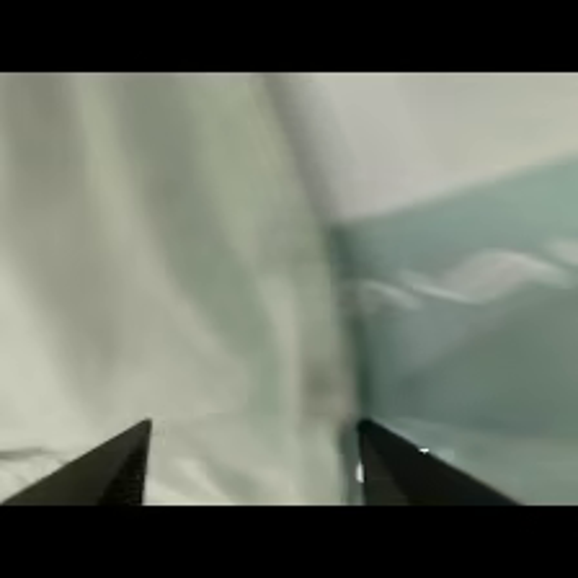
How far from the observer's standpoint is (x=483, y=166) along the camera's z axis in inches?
4.55

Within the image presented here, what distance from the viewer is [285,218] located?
0.148 meters

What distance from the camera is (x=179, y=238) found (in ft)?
0.571

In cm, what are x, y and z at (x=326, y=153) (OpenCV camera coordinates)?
(1.7, -3.8, 13.4)

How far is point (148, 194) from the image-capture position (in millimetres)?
173

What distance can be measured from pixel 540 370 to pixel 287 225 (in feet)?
0.219

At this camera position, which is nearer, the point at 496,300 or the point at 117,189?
the point at 496,300

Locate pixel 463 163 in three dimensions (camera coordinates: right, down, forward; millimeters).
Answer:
(42, -32, 118)

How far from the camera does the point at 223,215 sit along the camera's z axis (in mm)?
160

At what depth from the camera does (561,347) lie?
12.1 cm

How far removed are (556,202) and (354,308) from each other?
52 mm

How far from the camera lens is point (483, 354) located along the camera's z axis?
13.1 centimetres

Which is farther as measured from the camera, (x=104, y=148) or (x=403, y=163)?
(x=104, y=148)

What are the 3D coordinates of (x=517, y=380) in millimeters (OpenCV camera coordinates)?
(58, 13, 129)

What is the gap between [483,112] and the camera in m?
0.112

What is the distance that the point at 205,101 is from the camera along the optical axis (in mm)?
147

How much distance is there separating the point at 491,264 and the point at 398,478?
6.6 cm

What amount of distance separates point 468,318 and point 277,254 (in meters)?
0.051

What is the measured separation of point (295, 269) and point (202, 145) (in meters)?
0.040

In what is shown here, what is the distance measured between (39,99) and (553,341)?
15.6 centimetres
